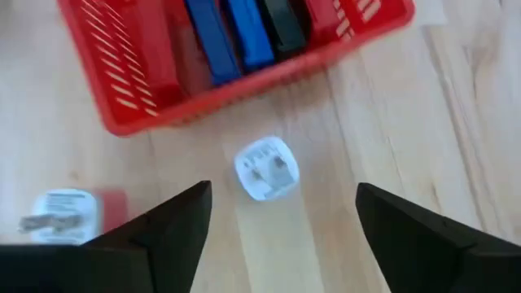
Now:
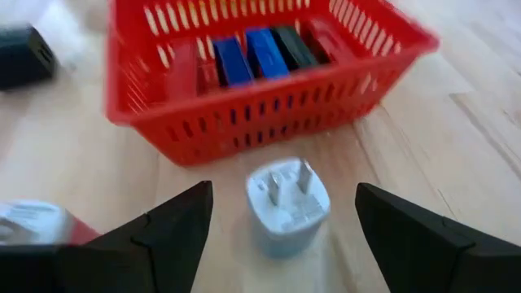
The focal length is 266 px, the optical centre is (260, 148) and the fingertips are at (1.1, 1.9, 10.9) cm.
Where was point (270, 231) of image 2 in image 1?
[255, 199]
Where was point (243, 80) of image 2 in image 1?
[226, 63]
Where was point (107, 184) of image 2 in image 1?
[109, 148]
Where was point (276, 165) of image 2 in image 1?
[258, 143]
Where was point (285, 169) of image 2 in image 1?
[265, 147]
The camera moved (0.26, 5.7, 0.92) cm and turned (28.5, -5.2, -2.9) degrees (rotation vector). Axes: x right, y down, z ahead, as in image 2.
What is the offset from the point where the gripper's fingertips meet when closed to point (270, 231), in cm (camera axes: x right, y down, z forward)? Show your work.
In image 1: (255, 199)
Lens distortion: small
With the camera's turn undone = (255, 199) rotated by (-28.5, 5.2, 2.9) degrees = (274, 367)
Parallax in y = 367 - 231 = 136 px
Pixels from centre = 367 - 148 = 219 px
Depth = (focal length × move down - pixels from centre × move ahead) / parallax = (266 × 5.7 - 219 × 0.92) / 136 = (1516.2 - 201.48) / 136 = 1314.72 / 136 = 9.7 cm
Right of the camera = (x - centre x) × depth / focal length = (270 - 260) × 9.7 / 266 = 0.4 cm
Down from the camera = (y - centre y) × depth / focal length = (231 - 148) × 9.7 / 266 = 3.0 cm
From the fingertips = (right, down, depth) - fingertips = (0.4, 3.0, 9.7) - (1.1, 1.9, 10.9) = (-0.7, 1.1, -1.2) cm
If I closed now, would that point be between the fingertips? yes
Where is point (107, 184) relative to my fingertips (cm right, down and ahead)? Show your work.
In image 1: (109, 148)
Lens distortion: small
With the camera's turn undone = (109, 148) rotated by (-28.5, 5.2, 2.9) degrees = (120, 280)
Parallax in y = 280 - 184 = 96 px
Pixels from centre = 280 - 148 = 132 px
Depth = (focal length × move down - pixels from centre × move ahead) / parallax = (266 × 5.7 - 132 × 0.92) / 96 = (1516.2 - 121.44) / 96 = 1394.76 / 96 = 14.5 cm
Right of the camera = (x - centre x) × depth / focal length = (107 - 260) × 14.5 / 266 = -8.3 cm
Down from the camera = (y - centre y) × depth / focal length = (184 - 148) × 14.5 / 266 = 2.0 cm
From the fingertips = (right, down, depth) - fingertips = (-8.3, 2.0, 14.5) - (1.1, 1.9, 10.9) = (-9.4, 0.1, 3.6) cm
If I closed now, would that point be between the fingertips? no
